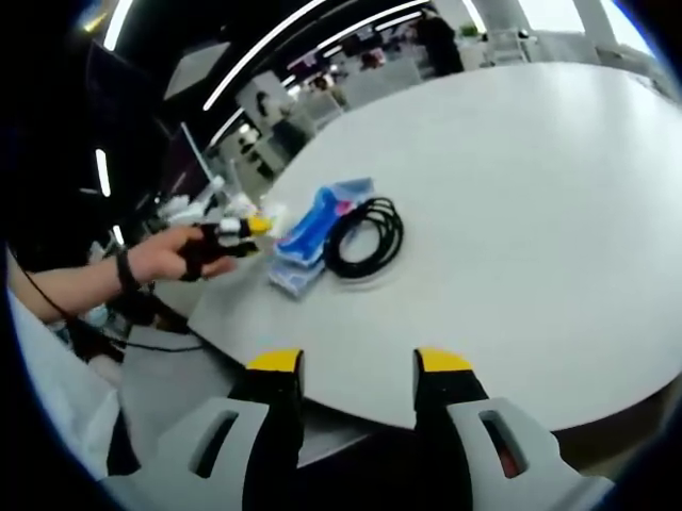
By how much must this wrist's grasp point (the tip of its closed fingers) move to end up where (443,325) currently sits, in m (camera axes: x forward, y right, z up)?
(0.044, 0.067, -0.008)

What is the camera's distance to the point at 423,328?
0.591 ft

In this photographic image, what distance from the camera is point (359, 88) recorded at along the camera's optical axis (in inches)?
39.54

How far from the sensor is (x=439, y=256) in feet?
0.722

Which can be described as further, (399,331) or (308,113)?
(308,113)

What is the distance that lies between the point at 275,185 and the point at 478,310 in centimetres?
75.4

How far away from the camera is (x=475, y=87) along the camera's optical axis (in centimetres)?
49.0

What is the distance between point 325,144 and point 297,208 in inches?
16.32

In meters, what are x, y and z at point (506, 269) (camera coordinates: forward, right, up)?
(0.168, 0.140, -0.018)

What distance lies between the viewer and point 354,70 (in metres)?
2.540

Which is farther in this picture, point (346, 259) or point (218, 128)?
point (218, 128)

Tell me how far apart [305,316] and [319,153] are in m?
0.616

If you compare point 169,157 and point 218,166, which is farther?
point 218,166

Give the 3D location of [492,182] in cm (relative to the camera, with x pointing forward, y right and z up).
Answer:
(24.0, 18.1, 8.7)

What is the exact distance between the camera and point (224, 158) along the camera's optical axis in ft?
12.840

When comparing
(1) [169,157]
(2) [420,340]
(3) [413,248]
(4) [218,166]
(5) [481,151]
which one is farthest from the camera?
(4) [218,166]

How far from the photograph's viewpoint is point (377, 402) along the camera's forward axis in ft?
0.507

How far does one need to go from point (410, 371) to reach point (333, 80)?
3.487m

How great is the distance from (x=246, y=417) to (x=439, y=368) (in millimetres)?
75

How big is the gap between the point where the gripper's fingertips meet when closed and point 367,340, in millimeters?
80

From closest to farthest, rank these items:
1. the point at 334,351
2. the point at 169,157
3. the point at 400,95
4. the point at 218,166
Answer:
1. the point at 334,351
2. the point at 169,157
3. the point at 400,95
4. the point at 218,166

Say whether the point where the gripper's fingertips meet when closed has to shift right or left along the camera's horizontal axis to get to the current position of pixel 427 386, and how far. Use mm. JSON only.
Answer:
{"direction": "right", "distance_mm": 18}

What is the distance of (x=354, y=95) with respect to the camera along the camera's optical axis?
1036mm

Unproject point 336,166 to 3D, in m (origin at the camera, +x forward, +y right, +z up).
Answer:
(0.542, -0.038, 0.211)

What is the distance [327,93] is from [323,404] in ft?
10.049

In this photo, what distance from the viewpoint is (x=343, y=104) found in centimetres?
258.4

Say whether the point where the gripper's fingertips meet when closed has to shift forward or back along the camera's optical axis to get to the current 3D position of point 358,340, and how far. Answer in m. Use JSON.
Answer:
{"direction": "forward", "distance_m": 0.079}
